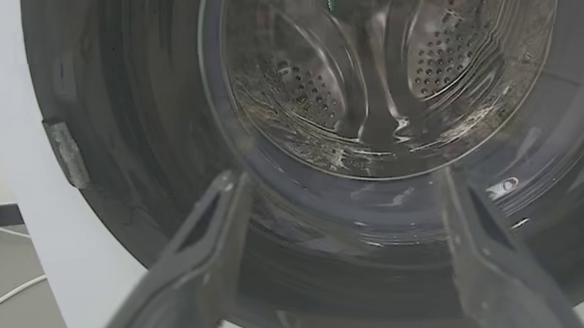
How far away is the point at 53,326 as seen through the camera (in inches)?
33.13

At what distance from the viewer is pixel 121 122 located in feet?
1.092

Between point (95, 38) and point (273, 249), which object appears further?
point (273, 249)

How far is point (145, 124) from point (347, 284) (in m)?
0.201

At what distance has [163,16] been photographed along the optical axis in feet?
1.048

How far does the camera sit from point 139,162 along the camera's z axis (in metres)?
0.346

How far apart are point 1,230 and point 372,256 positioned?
979mm

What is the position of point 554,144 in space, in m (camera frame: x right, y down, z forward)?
(0.217, -0.016, 0.384)

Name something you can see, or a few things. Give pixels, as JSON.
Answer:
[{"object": "perforated steel drum", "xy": [448, 49]}]

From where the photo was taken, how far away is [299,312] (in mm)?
407

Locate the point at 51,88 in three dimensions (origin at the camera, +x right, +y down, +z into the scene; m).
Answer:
(-0.146, -0.046, 0.317)

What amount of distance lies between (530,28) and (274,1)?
0.660 feet

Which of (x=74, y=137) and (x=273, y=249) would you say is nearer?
(x=74, y=137)

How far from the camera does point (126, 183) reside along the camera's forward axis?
34.9 cm

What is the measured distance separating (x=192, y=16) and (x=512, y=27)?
0.801 ft

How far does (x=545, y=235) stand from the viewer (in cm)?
37.9

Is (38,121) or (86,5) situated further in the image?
(38,121)

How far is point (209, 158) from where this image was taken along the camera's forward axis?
369 millimetres
